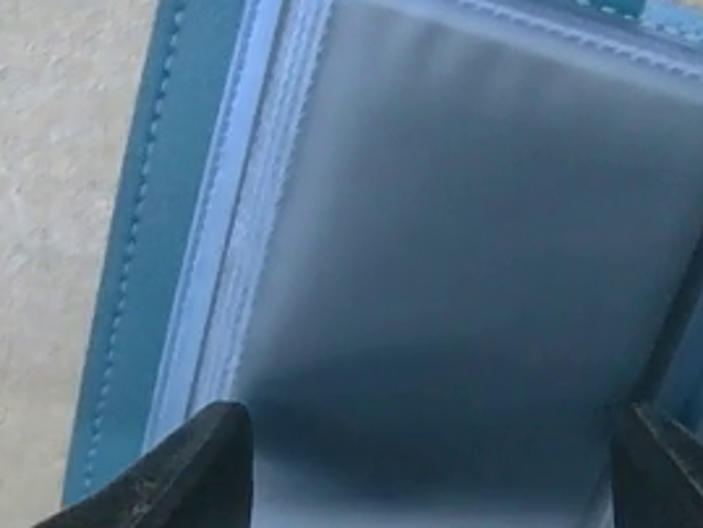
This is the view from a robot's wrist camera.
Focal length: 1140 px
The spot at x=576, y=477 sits 0.16 m from the camera.
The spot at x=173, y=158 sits 0.16 m from the camera.
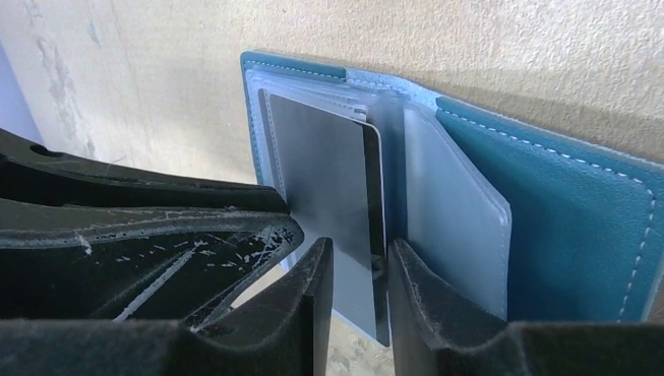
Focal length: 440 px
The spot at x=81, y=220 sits 0.12 m from the camera.
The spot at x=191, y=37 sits 0.21 m from the camera.
